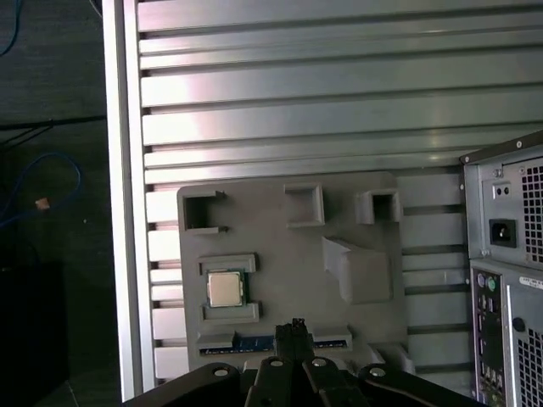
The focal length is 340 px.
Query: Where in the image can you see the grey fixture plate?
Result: (279, 253)
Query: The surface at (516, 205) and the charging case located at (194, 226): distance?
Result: no charging case in view
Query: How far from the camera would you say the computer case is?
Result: 10.7 inches
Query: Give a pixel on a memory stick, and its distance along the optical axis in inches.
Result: (250, 342), 12.6 inches
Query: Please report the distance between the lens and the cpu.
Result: 12.6 inches
